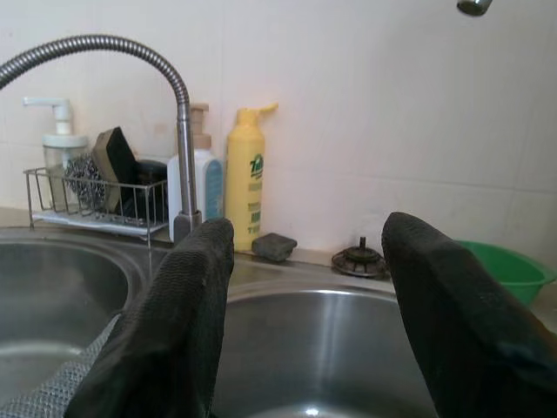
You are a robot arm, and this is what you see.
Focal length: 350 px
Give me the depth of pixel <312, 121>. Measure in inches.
18.1 inches

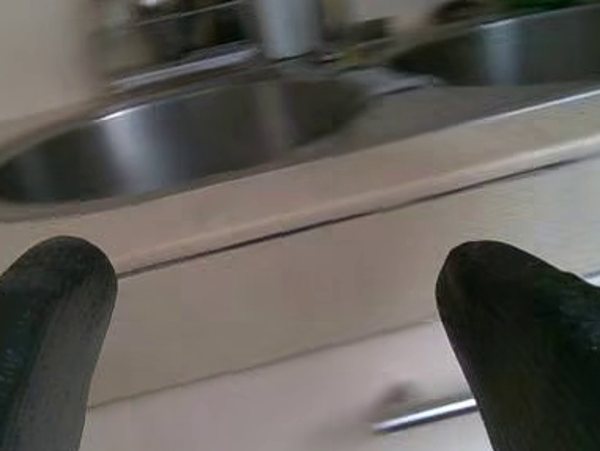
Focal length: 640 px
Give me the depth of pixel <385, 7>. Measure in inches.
33.9 inches

